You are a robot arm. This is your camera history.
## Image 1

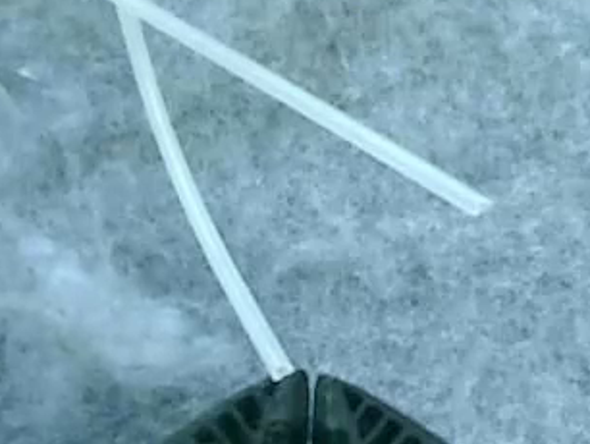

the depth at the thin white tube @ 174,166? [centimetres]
About 14.8 cm.
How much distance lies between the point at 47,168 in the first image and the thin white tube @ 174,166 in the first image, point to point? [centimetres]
About 2.1 cm.
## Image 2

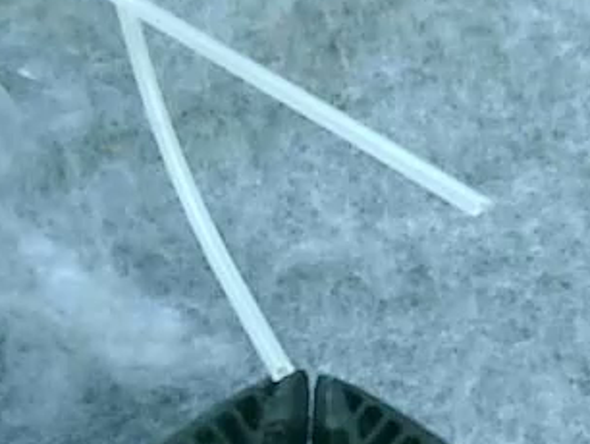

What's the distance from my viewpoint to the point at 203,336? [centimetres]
About 14.3 cm.
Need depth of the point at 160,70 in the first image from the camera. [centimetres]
About 15.1 cm.
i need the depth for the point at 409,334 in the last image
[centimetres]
About 13.9 cm.
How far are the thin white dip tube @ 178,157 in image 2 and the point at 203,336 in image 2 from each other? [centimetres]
About 3.0 cm.
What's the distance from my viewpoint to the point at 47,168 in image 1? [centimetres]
About 15.0 cm.
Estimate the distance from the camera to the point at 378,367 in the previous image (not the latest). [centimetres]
About 13.9 cm.
